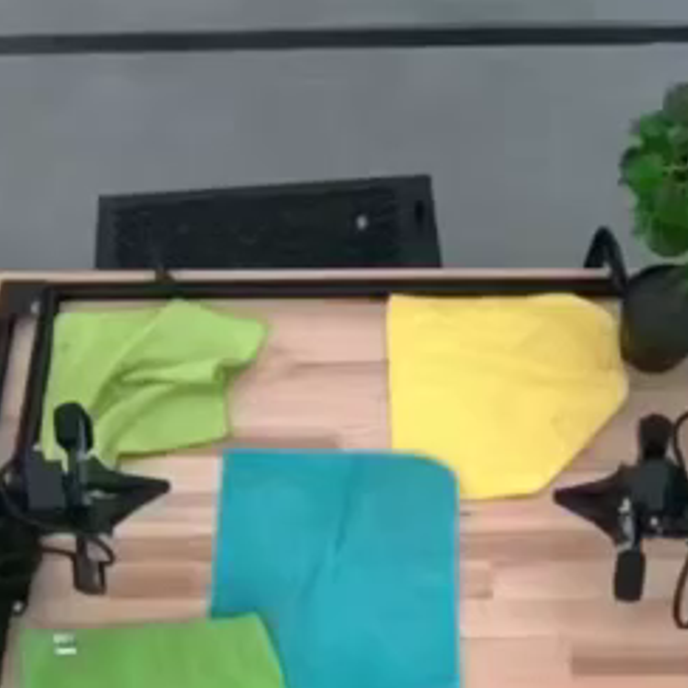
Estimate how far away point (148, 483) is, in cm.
88.0
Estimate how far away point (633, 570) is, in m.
0.866
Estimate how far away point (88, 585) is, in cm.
82.8
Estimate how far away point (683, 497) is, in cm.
87.9
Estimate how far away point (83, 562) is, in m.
0.833
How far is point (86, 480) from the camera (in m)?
0.876
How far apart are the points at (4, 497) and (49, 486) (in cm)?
7.7
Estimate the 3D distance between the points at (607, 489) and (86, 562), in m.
0.523
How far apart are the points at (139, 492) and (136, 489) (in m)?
0.017
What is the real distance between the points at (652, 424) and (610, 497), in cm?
9.0
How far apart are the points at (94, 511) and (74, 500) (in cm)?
3.1
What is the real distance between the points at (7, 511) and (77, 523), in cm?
6.6
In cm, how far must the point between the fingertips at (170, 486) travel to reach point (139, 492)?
3.1
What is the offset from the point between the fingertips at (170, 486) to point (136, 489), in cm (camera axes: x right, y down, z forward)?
-3.4, 0.3, 0.2
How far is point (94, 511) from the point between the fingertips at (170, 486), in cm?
7.6
